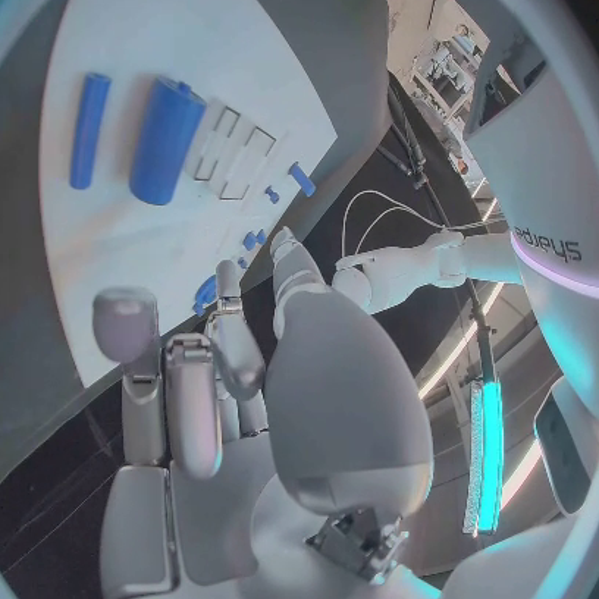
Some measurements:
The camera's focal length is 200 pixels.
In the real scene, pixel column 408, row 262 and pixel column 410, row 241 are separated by 35.2 cm, point to point.
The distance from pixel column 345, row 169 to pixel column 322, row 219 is 26.3 cm.
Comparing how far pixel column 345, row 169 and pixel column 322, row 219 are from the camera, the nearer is pixel column 345, row 169.
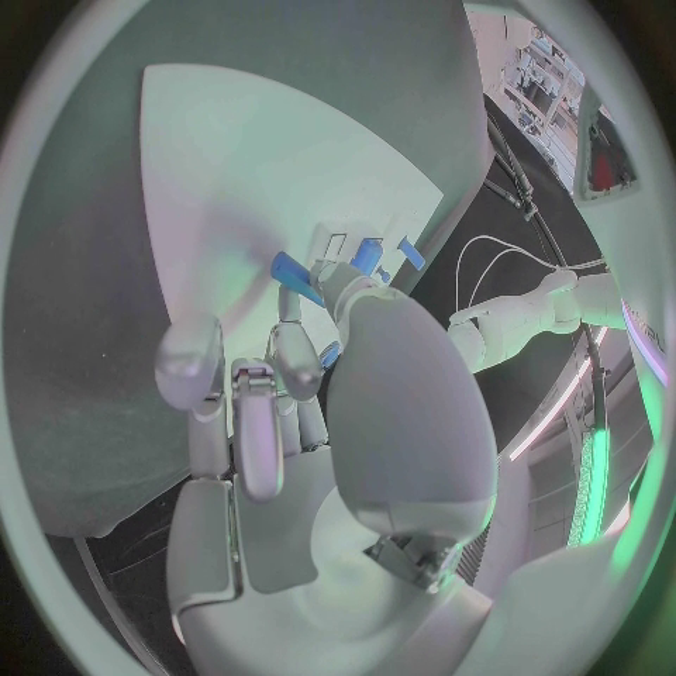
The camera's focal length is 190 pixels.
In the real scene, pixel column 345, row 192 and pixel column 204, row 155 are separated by 10.2 cm, point to point.
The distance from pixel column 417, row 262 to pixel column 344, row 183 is 16.7 cm.
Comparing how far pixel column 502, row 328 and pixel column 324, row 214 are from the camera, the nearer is pixel column 324, row 214.
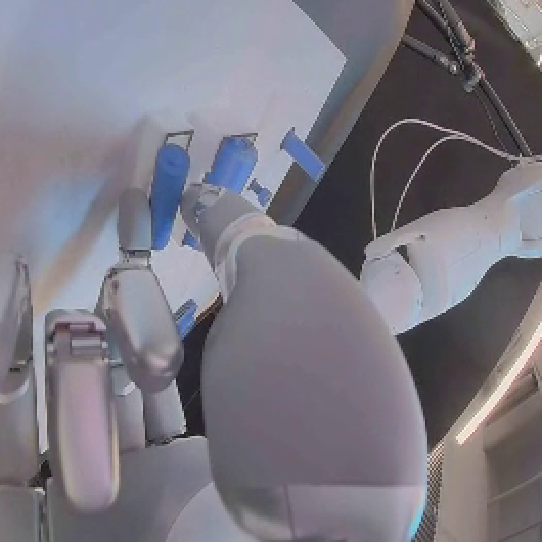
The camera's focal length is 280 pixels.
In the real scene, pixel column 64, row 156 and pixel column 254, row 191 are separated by 18.9 cm, point to point.
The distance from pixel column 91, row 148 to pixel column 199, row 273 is 22.6 cm.
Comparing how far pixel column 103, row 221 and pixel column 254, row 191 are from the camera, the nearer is pixel column 103, row 221.
